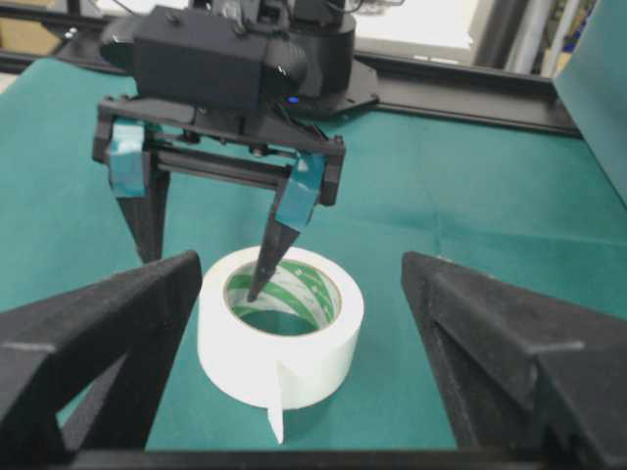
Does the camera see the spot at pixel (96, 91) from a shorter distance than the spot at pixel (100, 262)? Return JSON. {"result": false}
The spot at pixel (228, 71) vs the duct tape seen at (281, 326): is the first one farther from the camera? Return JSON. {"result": false}
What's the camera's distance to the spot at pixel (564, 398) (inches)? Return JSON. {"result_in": 2.9}
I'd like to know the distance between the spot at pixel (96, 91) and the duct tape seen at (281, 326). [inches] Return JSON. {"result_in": 17.3}
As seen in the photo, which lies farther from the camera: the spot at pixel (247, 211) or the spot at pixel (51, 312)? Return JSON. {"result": "spot at pixel (247, 211)"}
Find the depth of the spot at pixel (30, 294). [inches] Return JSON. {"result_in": 18.4}
